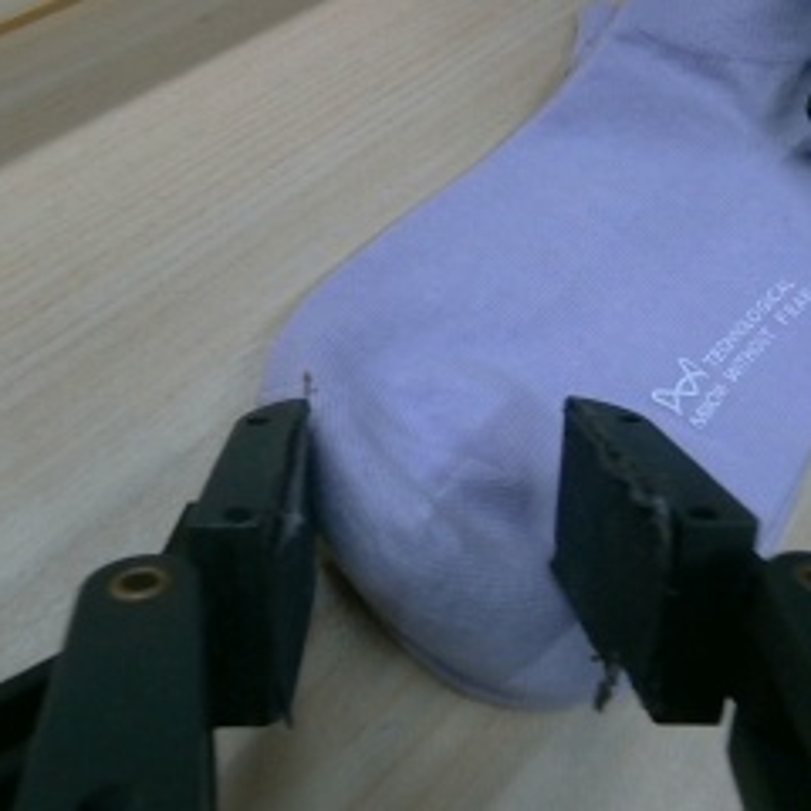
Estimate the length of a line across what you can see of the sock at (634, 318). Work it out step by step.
Real span ≈ 7.9 cm
Edges: (479, 167), (798, 479)
Span in pixels = √((798 − 479)² + (479 − 167)²) = 446 px
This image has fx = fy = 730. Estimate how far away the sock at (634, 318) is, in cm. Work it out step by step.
Distance = focal length × real span ÷ span in pixels = 730 × 7.9 ÷ 446 = 12.9 cm
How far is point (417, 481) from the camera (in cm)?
9.4
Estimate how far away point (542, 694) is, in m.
0.099
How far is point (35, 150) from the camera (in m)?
0.139
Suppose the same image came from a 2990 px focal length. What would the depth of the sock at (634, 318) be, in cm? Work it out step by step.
Distance = focal length × real span ÷ span in pixels = 2990 × 7.9 ÷ 446 = 53.0 cm
